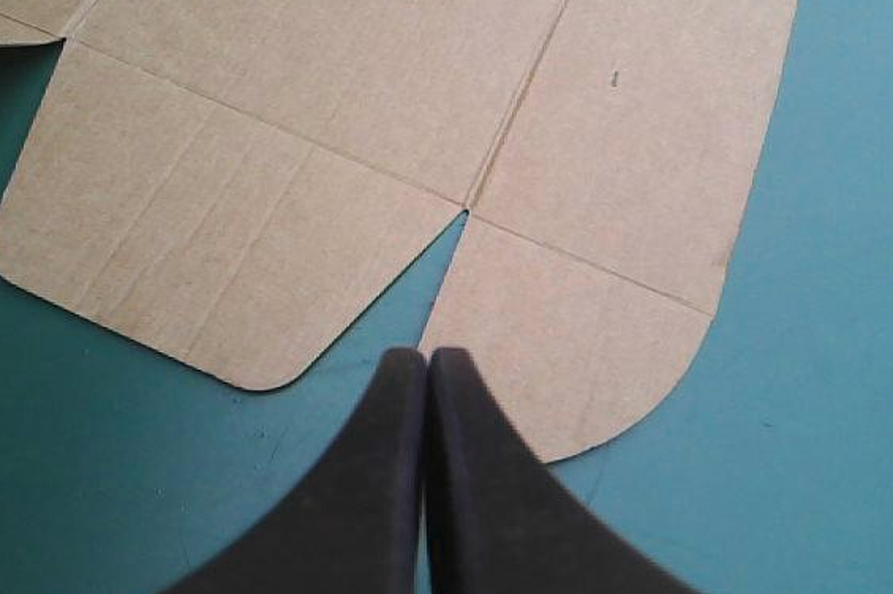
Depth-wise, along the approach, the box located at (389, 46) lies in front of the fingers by 8.0 inches.
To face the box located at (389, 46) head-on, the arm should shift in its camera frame up.
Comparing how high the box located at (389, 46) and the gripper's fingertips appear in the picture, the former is higher.
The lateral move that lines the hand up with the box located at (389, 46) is 0.5 inches left.
